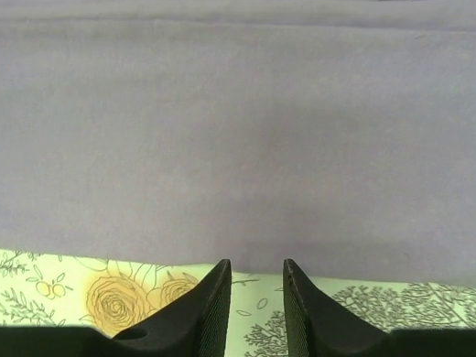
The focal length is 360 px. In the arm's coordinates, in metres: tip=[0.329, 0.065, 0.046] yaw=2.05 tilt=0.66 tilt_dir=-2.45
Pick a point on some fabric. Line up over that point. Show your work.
Fabric: pixel (14, 286)
Spot straight below the gripper: (267, 244)
Offset right in the image: about -0.156 m
Offset up in the image: about -0.035 m
Image right, in the arm's axes = (cos(yaw), sin(yaw)) = (cos(2.05), sin(2.05)) = (-0.461, 0.887)
Image up, in the arm's axes = (-sin(yaw), cos(yaw)) = (-0.887, -0.461)
Move = offset right * image right + offset up * image up = -0.156 * (-0.461, 0.887) + (-0.035) * (-0.887, -0.461) = (0.103, -0.122) m
Target = tip + move = (0.329, 0.065) + (0.103, -0.122) = (0.432, -0.057) m
Length of the move = sqrt(0.103^2 + (-0.122)^2) = 0.160 m
Lined up already (within 0.02 m)? 0.160 >= 0.02, so no
